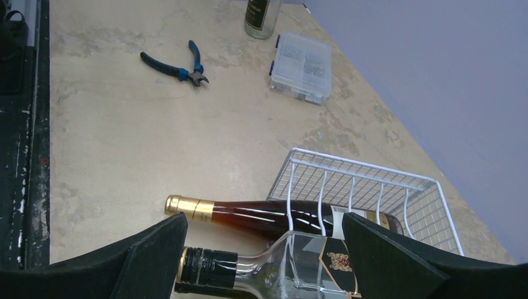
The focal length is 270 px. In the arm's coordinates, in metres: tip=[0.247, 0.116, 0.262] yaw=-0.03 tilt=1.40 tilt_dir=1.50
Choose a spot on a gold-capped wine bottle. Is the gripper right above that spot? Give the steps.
Gold-capped wine bottle: pixel (261, 215)
Where the gripper would land: (235, 268)
Error right in the image ≈ 0.043 m
Error up in the image ≈ 0.092 m
Image right, in the arm's axes = (cos(yaw), sin(yaw)) = (cos(-0.03), sin(-0.03)) = (1.000, -0.030)
Image up, in the arm's axes = (-sin(yaw), cos(yaw)) = (0.030, 1.000)
Move = error right × image right + error up × image up = 0.043 × (1.000, -0.030) + 0.092 × (0.030, 1.000) = (0.046, 0.091) m
New position = tip + move = (0.247, 0.116) + (0.046, 0.091) = (0.293, 0.207) m
Length of the move = √(0.046² + 0.091²) = 0.102 m
Lined up (within 0.02 m)? 0.102 ≥ 0.02, so no
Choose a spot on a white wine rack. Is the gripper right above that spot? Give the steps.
White wine rack: pixel (348, 180)
Where the gripper would land: (235, 268)
Error right in the image ≈ 0.154 m
Error up in the image ≈ 0.134 m
Image right, in the arm's axes = (cos(yaw), sin(yaw)) = (cos(-0.03), sin(-0.03)) = (1.000, -0.030)
Image up, in the arm's axes = (-sin(yaw), cos(yaw)) = (0.030, 1.000)
Move = error right × image right + error up × image up = 0.154 × (1.000, -0.030) + 0.134 × (0.030, 1.000) = (0.158, 0.129) m
New position = tip + move = (0.247, 0.116) + (0.158, 0.129) = (0.405, 0.245) m
Length of the move = √(0.158² + 0.129²) = 0.204 m
Lined up (within 0.02 m)? 0.204 ≥ 0.02, so no
